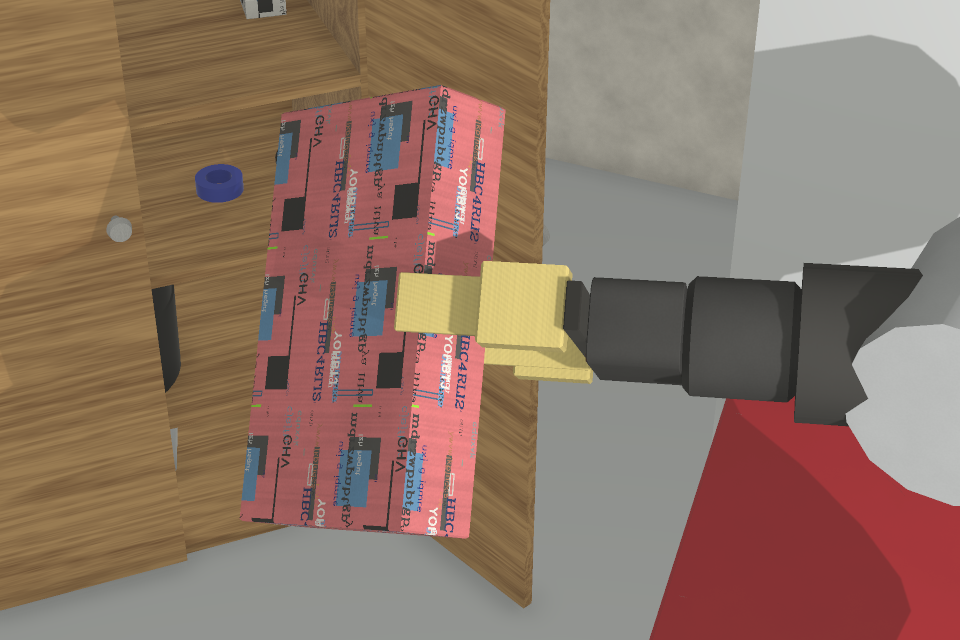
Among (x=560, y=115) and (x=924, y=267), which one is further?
(x=560, y=115)

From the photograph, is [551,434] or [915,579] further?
[551,434]

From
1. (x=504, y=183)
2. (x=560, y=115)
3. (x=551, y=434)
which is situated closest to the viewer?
(x=504, y=183)

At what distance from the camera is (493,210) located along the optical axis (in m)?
0.703

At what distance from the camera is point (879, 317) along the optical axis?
2.148 feet

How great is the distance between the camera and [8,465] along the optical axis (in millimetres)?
2051

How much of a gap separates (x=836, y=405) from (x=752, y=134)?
1.069 ft

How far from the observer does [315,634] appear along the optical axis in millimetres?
2146

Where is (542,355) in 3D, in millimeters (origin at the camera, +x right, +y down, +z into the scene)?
(27, 15, 746)

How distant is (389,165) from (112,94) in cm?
120.0

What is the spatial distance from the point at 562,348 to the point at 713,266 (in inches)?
84.93

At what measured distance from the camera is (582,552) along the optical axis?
7.421 ft

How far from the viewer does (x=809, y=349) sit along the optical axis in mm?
657

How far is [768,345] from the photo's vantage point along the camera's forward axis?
66.6 centimetres

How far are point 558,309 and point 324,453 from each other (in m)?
0.117

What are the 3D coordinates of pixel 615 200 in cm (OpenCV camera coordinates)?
(22.6, -20.0, 293.1)

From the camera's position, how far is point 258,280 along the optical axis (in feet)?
7.730

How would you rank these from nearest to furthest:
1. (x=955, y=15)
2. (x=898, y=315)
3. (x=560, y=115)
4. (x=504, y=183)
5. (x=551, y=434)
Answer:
1. (x=898, y=315)
2. (x=955, y=15)
3. (x=504, y=183)
4. (x=551, y=434)
5. (x=560, y=115)

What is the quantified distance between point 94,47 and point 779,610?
1138 millimetres

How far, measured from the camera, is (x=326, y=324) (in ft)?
2.318

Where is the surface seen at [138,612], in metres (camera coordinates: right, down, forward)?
(-0.423, 0.363, 2.174)

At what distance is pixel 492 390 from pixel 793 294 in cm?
136.0
